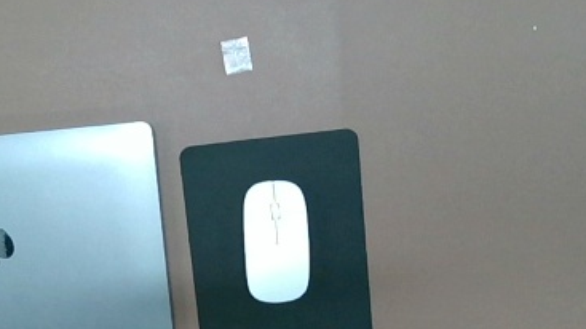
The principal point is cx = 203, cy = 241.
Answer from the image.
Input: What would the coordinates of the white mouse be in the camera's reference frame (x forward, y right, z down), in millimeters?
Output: (576, 70, 30)
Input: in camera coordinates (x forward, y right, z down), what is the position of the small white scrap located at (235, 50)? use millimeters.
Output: (549, 29, -170)
